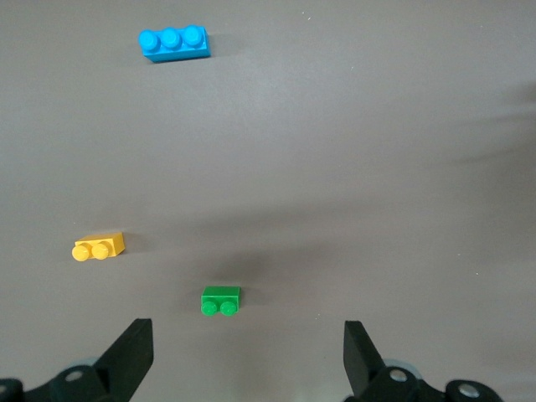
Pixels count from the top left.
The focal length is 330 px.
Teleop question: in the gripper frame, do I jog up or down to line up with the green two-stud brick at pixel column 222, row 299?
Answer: down
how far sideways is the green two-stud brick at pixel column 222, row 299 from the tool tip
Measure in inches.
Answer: 2.8 to the left
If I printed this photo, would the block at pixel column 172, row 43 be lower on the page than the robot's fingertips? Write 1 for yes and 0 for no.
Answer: 0
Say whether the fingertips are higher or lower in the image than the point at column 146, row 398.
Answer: higher
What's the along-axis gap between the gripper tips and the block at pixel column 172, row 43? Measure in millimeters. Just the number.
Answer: 318
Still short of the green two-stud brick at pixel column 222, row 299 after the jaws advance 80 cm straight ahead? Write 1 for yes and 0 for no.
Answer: 0
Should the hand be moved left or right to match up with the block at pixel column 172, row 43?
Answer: left
